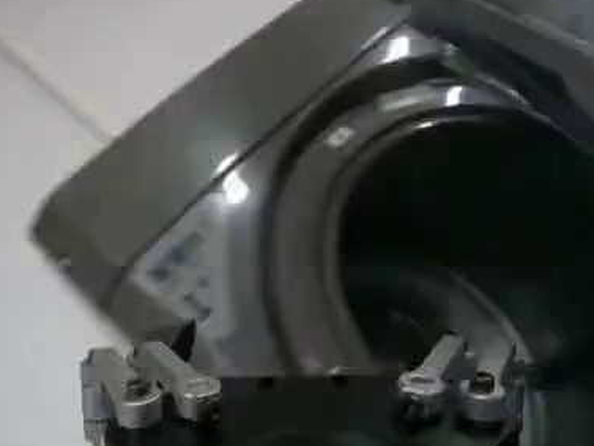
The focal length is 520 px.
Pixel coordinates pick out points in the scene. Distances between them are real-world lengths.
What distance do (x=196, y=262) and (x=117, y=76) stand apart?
1332 mm

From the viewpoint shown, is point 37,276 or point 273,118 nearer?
point 273,118

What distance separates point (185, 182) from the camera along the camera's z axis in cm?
59.3

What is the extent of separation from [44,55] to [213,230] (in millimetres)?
1481

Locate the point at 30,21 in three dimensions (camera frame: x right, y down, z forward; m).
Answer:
(-0.950, -0.719, 1.786)

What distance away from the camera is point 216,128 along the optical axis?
2.046 feet

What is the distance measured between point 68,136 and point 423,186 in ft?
4.07

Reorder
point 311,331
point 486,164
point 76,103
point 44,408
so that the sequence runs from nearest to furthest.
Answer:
point 311,331 → point 486,164 → point 44,408 → point 76,103

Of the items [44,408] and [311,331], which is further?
[44,408]

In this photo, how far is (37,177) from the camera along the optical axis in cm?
145.3

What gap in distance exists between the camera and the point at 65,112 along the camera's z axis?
5.190 ft

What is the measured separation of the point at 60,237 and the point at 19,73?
1358 millimetres

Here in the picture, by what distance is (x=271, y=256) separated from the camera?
561mm

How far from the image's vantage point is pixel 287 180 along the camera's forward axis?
1.977 feet

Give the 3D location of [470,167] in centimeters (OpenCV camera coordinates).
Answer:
(21.8, -7.0, 66.6)

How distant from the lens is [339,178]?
0.61m

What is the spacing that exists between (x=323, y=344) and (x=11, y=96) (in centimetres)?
152.0

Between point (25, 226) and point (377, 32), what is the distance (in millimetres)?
1104

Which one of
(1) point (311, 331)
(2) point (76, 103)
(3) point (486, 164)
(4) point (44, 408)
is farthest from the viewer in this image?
(2) point (76, 103)

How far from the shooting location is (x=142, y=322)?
1.765 feet

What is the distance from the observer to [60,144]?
1519 mm

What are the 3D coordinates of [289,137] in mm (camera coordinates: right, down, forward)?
(-10, -102, 623)

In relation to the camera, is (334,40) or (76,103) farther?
(76,103)
